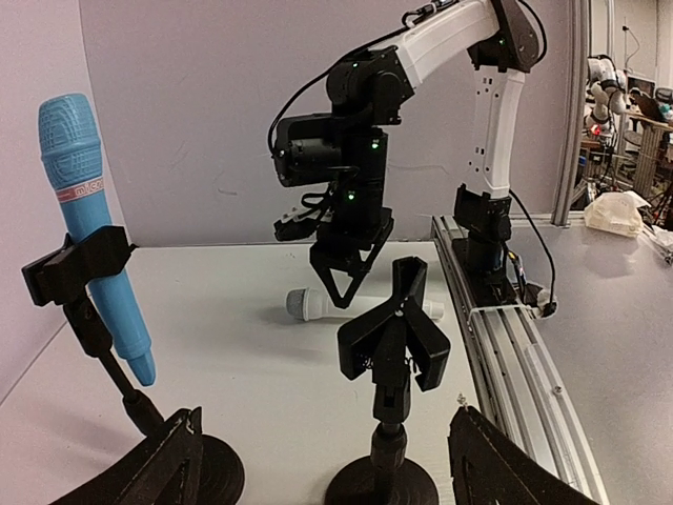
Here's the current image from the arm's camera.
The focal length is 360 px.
[request] With fake shallow focus locked on the nearest part of the scene, which of the white microphone near (x=305, y=305) or the light blue microphone near (x=89, y=221) would look softer?
[reply] the white microphone
[request] Along the camera's left-right direction, which way would the light blue microphone near (x=89, y=221) have to move to get closer to the aluminium rail near (x=515, y=337): left or right?
[reply] right
[request] If I'm facing the camera, should I look to my left or right of the white microphone near (x=305, y=305) to find the aluminium rail near (x=515, y=337)?
[reply] left
[request] If rows were numbered upward starting from the bottom edge, which of the light blue microphone near (x=89, y=221) or the empty black clip near (x=394, y=331) would be in a higher-numbered row?
[reply] the light blue microphone
[request] A guess about which side of the white microphone near (x=305, y=305) the light blue microphone near (x=89, y=221) is on turned out incorrect. Which side was guessed, right or left?
[reply] right
